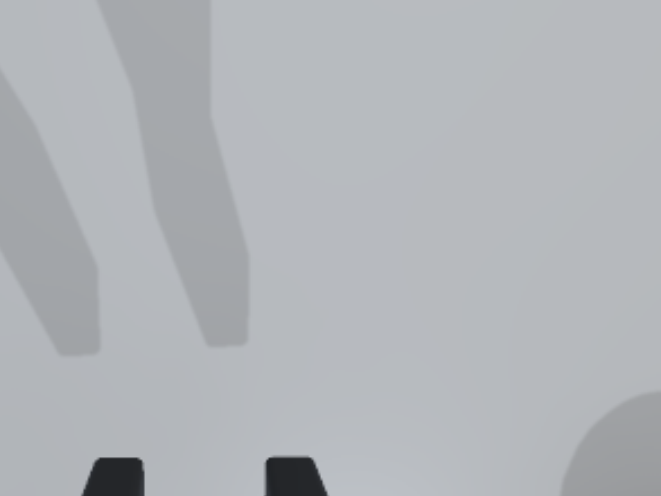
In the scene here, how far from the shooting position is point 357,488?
0.581ft

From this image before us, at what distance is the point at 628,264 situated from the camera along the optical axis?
174 mm

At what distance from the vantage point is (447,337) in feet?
0.561

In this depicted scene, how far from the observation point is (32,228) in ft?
0.488
